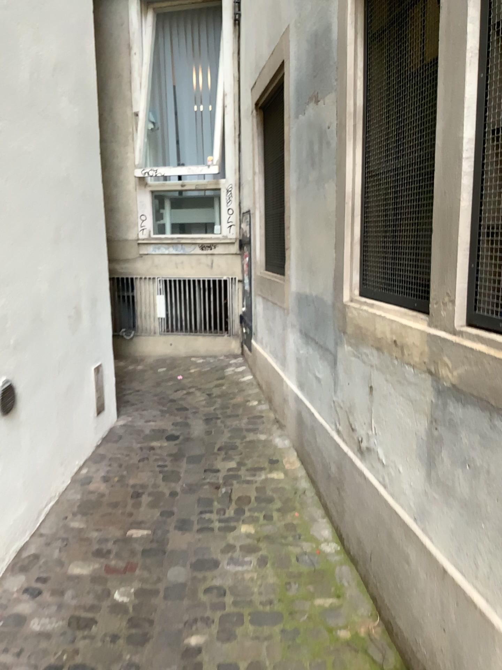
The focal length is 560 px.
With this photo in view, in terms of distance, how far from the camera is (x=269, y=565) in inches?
90.5

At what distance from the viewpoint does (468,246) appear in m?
1.46

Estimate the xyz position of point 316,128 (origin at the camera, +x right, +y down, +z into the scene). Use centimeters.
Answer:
(32, -95, 267)

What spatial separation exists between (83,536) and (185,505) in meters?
0.50

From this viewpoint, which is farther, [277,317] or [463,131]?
[277,317]

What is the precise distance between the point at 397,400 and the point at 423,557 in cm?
47

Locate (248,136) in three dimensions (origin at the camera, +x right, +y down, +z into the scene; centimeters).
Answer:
(-1, -154, 452)

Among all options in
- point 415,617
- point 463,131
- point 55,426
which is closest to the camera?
point 463,131

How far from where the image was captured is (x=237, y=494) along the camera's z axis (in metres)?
2.87

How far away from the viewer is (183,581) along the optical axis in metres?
2.22

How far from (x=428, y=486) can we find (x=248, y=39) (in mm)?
3984

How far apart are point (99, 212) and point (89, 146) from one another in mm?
406

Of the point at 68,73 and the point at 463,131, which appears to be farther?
the point at 68,73

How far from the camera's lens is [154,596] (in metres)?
2.13

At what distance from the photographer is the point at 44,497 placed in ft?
8.82

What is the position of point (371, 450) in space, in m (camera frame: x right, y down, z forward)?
(0.46, 0.47, 2.14)

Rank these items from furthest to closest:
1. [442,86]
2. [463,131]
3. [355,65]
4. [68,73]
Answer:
[68,73], [355,65], [442,86], [463,131]

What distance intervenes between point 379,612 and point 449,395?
99 centimetres

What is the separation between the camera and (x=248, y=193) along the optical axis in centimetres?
462

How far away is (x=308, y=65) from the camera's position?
281 cm

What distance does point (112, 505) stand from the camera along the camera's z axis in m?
2.76

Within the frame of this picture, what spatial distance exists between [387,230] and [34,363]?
1.67m

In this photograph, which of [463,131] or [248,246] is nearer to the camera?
[463,131]
